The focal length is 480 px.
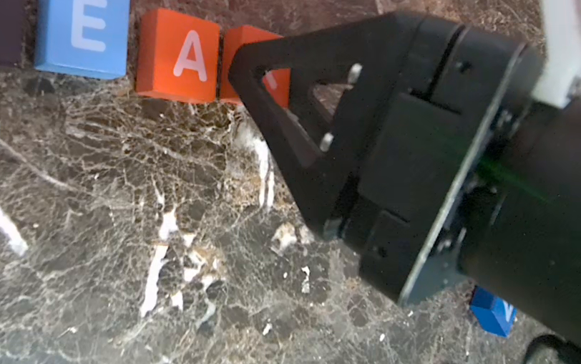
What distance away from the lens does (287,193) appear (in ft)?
0.80

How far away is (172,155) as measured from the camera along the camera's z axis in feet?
0.64

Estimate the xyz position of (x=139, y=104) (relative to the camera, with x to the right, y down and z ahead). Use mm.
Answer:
(-60, -29, 181)

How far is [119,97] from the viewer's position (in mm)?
175

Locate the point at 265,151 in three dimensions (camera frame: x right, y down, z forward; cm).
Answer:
(-1.3, -1.4, 23.1)

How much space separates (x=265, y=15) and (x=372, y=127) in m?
0.11

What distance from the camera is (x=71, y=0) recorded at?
0.14m

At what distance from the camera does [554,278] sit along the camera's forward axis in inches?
5.37

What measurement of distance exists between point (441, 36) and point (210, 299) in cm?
13.8

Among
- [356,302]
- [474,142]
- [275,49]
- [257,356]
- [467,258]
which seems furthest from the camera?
[356,302]

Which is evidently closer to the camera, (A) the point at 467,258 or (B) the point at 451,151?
(B) the point at 451,151

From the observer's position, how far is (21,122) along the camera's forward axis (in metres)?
0.15

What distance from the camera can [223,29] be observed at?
20.9 cm

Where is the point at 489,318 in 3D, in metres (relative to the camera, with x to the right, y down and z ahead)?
(0.128, 0.082, 0.372)

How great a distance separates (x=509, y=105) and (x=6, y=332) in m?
0.16

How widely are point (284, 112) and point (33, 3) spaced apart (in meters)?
0.10

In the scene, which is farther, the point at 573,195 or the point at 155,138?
the point at 155,138

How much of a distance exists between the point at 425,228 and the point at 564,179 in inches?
1.41

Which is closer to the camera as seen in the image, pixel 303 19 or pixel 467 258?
pixel 467 258

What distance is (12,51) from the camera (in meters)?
0.13

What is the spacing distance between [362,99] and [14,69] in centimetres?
11.3

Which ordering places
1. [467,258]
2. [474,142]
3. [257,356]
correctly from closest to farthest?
[474,142]
[467,258]
[257,356]

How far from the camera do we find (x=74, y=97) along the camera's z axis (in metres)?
0.16
